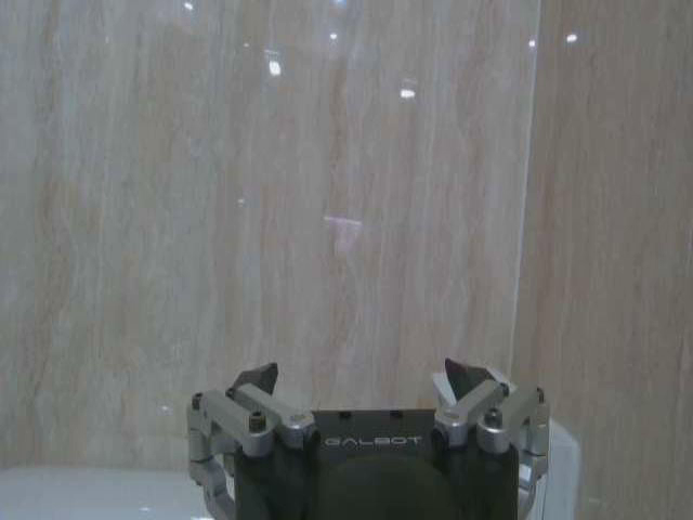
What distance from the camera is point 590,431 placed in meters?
0.429

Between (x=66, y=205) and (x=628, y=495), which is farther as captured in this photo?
(x=66, y=205)

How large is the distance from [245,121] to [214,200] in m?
0.096

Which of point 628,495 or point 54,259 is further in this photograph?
point 54,259

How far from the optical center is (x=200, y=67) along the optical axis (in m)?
0.501

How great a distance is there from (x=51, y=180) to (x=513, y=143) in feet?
2.191

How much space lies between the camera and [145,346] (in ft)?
1.562

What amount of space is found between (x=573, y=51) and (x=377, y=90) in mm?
301

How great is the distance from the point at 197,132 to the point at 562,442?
0.549 meters

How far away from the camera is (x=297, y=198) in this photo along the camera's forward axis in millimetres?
503

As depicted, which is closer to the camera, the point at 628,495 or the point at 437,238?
the point at 628,495

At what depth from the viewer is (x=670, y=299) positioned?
348 millimetres

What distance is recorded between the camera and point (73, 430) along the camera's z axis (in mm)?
460

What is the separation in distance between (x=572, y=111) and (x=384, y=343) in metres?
0.381

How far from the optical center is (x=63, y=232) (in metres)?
0.473

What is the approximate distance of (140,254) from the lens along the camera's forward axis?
1.582 ft

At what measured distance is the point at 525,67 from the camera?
0.543m

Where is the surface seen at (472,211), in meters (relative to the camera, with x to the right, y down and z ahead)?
(0.184, -0.059, 0.522)

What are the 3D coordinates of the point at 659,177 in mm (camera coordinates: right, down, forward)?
(333, -70, 371)

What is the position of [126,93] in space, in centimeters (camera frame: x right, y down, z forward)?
(-31.8, -18.1, 49.0)

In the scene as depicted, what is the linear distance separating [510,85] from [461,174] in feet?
0.447
